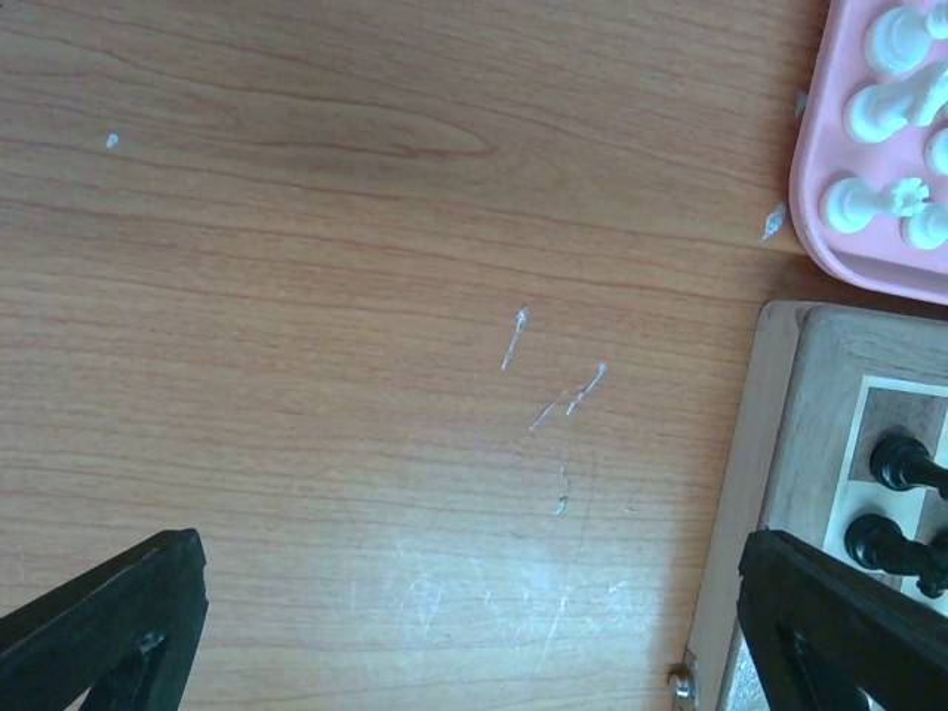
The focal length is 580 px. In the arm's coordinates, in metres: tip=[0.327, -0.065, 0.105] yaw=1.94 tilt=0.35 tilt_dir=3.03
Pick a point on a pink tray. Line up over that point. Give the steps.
Pink tray: at (874, 259)
Where the gripper would land: (423, 431)
Gap right in the image ~ 0.154 m
Gap up in the image ~ 0.055 m
Image right, in the arm's axes = (cos(yaw), sin(yaw)) = (cos(1.94), sin(1.94)) = (-0.361, 0.933)
Image up, in the arm's axes = (-sin(yaw), cos(yaw)) = (-0.933, -0.361)
Move = gap right * image right + gap up * image up = 0.154 * (-0.361, 0.933) + 0.055 * (-0.933, -0.361) = (-0.107, 0.124) m
Goal = tip + move = (0.327, -0.065) + (-0.107, 0.124) = (0.220, 0.059) m
Distance to move = sqrt((-0.107)**2 + 0.124**2) = 0.164 m
Already lined up (within 0.02 m)? 0.164 >= 0.02, so no
